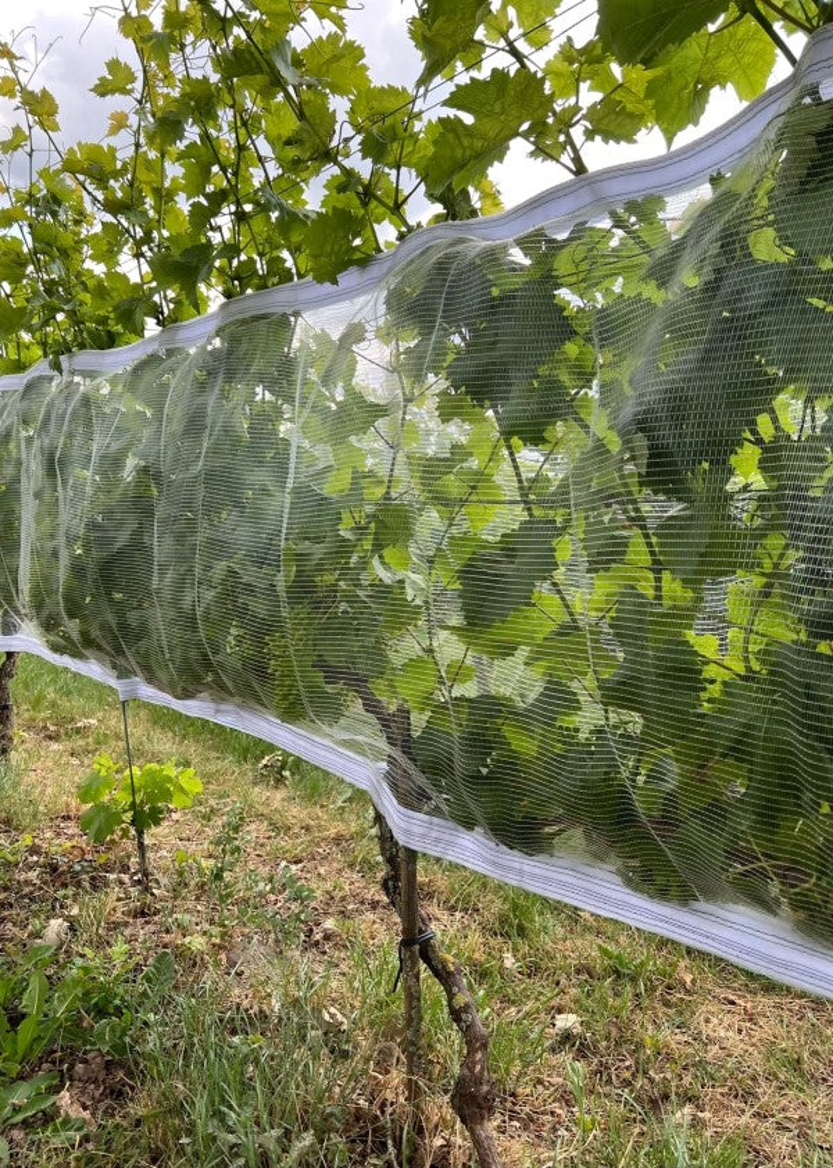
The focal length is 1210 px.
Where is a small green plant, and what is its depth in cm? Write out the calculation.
Position in the image: (133, 800)
Edges: (81, 818), (199, 779)
Apparent size = √((199 - 81)² + (818 - 779)²) = 124 px
True size ≈ 26.9 cm
Depth = focal length · true size / apparent size = 1210 · 26.9 / 124 = 262.5 cm
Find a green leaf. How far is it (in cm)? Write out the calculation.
Position in the image: (486, 128)
Edges: (425, 182), (537, 74)
Apparent size = √((537 - 425)² + (182 - 74)²) = 156 px
True size ≈ 19.0 cm
Depth = focal length · true size / apparent size = 1210 · 19.0 / 156 = 147.4 cm
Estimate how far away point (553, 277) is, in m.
1.406
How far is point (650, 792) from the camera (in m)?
1.298
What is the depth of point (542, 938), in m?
2.454
